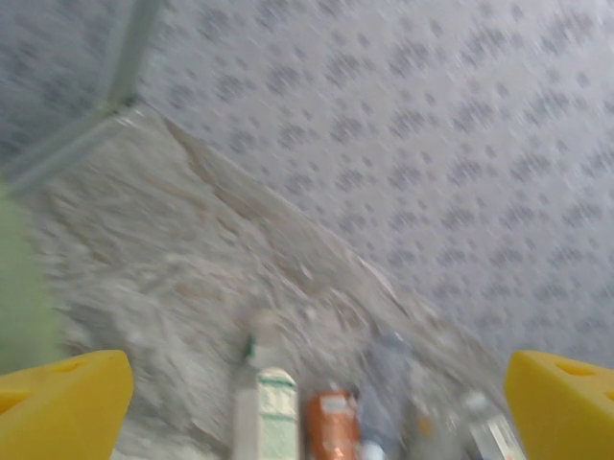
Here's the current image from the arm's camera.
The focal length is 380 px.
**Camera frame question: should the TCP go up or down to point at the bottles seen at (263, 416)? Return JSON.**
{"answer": "down"}

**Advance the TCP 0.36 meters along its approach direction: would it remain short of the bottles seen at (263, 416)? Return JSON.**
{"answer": false}

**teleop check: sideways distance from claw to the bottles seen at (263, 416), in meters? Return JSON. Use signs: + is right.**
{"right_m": -0.049}

